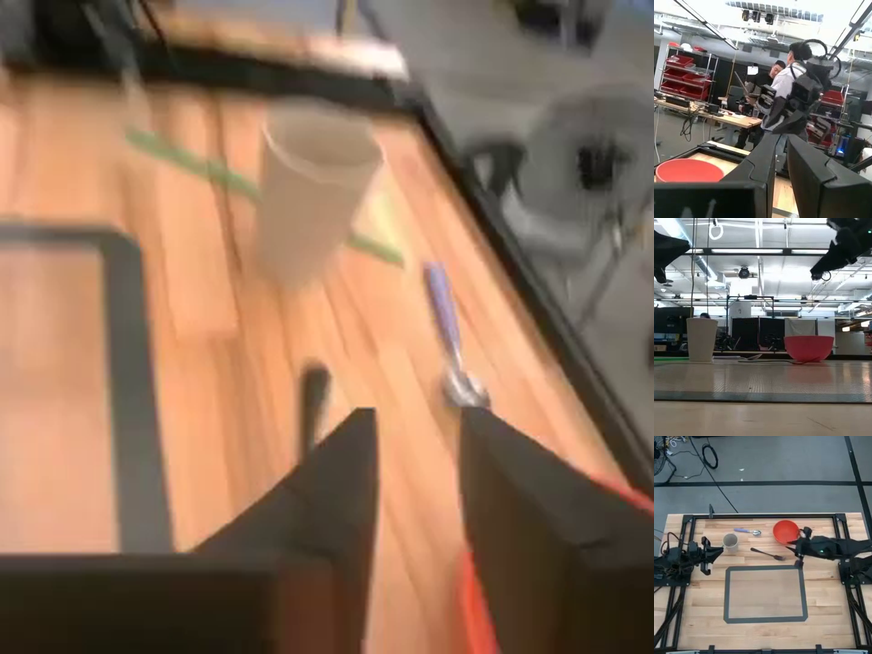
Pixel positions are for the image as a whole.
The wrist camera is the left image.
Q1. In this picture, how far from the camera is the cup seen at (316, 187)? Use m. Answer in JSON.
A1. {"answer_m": 0.368}

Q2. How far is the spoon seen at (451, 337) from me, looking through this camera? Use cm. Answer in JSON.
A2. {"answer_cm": 45.3}

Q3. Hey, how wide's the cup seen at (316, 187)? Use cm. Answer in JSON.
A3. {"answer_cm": 6.9}

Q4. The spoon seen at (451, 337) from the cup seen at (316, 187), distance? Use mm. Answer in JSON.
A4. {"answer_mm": 159}

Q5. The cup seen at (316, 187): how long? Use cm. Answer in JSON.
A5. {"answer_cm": 12.3}

